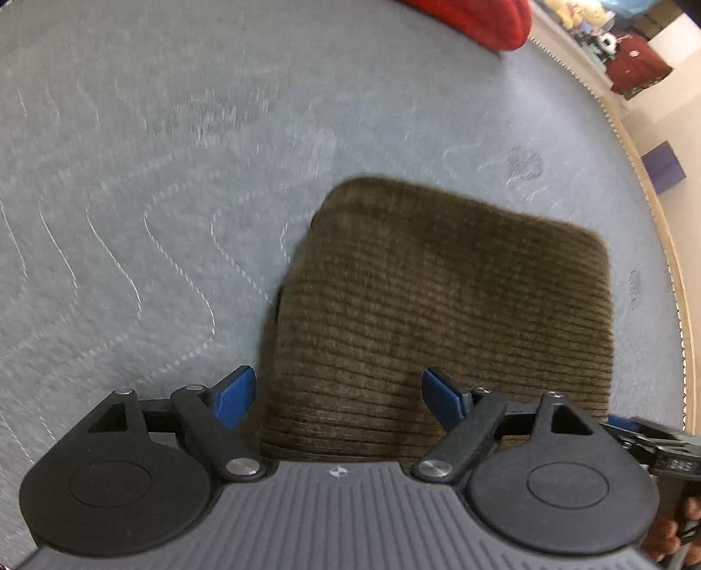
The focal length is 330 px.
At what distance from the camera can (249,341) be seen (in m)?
0.20

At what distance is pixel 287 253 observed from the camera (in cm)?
23.1

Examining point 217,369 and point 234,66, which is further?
point 234,66

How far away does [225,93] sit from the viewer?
253 millimetres

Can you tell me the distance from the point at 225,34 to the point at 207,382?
38.2 centimetres

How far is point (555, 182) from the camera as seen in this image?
1.421ft

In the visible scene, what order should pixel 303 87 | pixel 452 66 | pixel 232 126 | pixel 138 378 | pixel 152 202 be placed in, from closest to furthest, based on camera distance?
pixel 138 378
pixel 152 202
pixel 232 126
pixel 303 87
pixel 452 66

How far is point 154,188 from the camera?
208 mm

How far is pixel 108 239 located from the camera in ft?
0.61

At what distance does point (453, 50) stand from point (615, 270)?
513 mm

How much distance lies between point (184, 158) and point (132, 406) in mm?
210

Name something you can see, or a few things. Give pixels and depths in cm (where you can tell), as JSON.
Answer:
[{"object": "brown corduroy pants", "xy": [438, 315]}, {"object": "grey quilted mattress", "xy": [131, 175], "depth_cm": 20.3}]

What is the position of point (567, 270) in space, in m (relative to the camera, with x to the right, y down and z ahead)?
(0.162, -0.018, 0.192)

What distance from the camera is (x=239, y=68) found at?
26.9 centimetres

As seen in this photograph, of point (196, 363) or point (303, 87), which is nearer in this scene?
point (196, 363)

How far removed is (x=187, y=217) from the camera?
212 mm

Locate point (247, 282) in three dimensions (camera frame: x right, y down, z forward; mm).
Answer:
(-62, -9, 216)

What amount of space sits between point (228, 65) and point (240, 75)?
22mm
